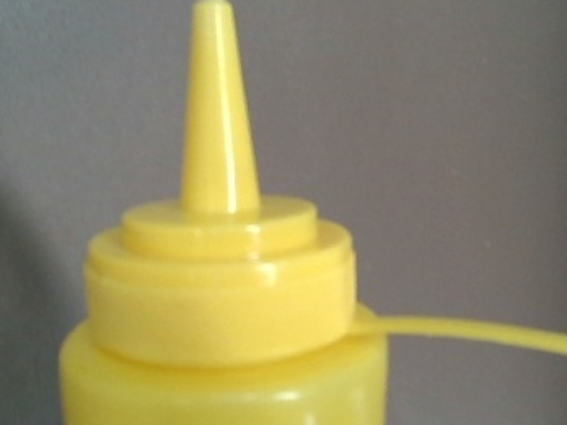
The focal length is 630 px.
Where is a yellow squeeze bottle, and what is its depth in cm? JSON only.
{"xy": [222, 388], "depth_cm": 8.1}
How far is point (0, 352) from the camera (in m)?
0.187
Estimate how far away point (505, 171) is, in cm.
31.6
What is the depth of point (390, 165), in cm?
26.6
